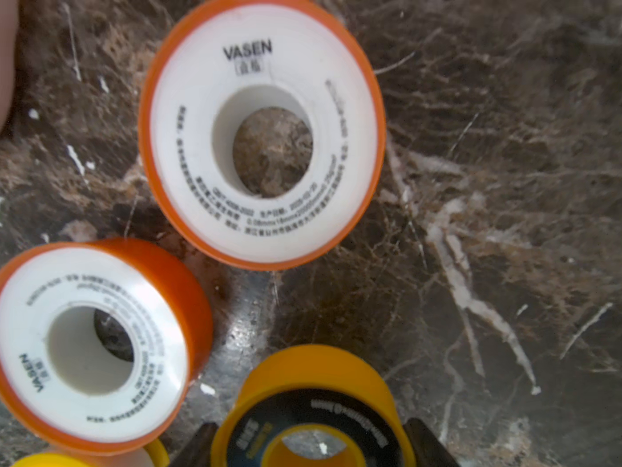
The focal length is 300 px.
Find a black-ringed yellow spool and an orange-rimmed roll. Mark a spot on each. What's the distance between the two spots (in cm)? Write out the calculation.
Black-ringed yellow spool: pixel (311, 388), depth ≈ 7.6 cm
Orange-rimmed roll: pixel (97, 403), depth ≈ 10.7 cm
Gap across the image ≈ 7.8 cm
Depth gap = 10.7 − 7.6 = 3.1 cm
Distance = √(gap across the image² + depth gap²) = √(7.8² + 3.1²) = 8.4 cm
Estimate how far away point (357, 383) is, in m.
0.080
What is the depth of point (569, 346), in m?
0.122
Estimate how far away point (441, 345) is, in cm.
12.3
